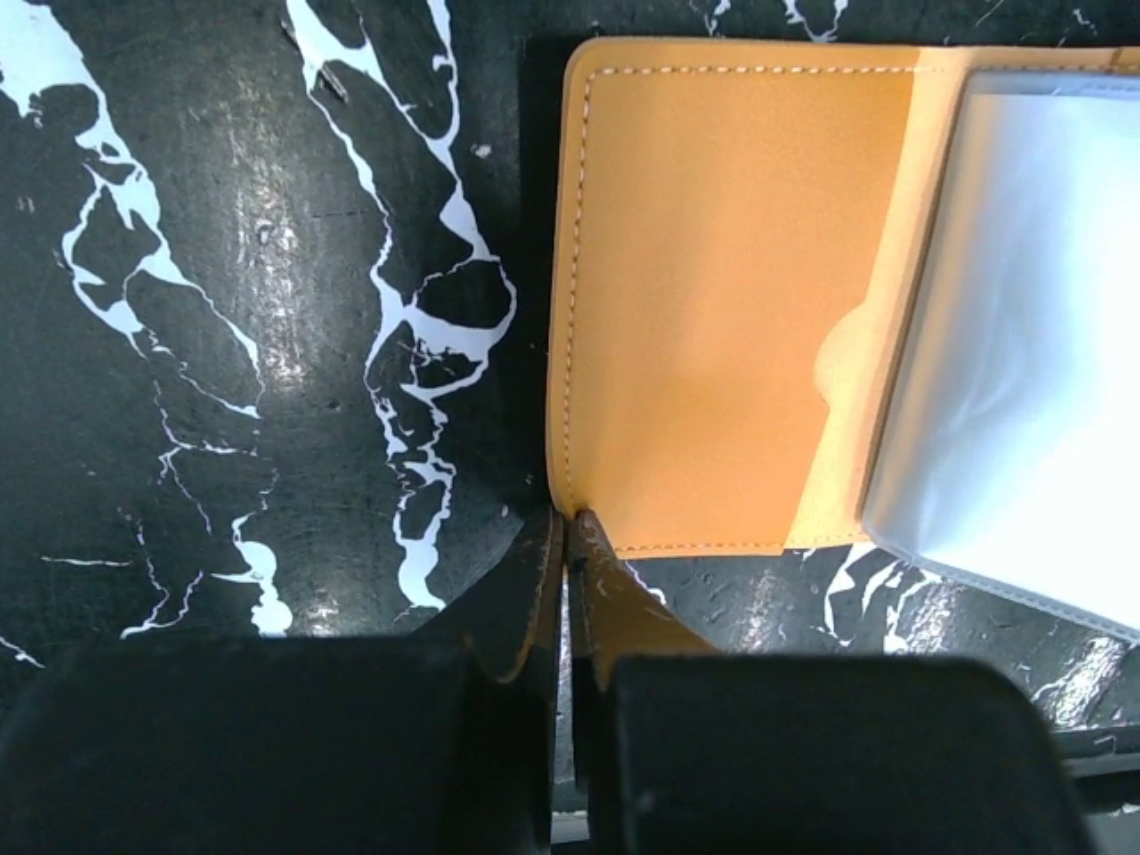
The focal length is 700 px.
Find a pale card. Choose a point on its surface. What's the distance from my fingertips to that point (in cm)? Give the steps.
Where the fingertips would meet: pixel (563, 524), depth ≈ 14.9 cm
Pale card: pixel (1034, 357), depth ≈ 12.6 cm
Ahead = object depth − fingertip depth = 12.6 − 14.9 = -2.3 cm
Right of the fingertips ≈ 8.6 cm
Down from the fingertips ≈ -3.3 cm
Straight-line distance = √(ahead² + right² + down²) = √((-2.3)² + 8.6² + (-3.3)²) = 9.5 cm
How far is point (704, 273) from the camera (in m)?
0.126
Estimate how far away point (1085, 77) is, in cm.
11.1
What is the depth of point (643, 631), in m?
0.083
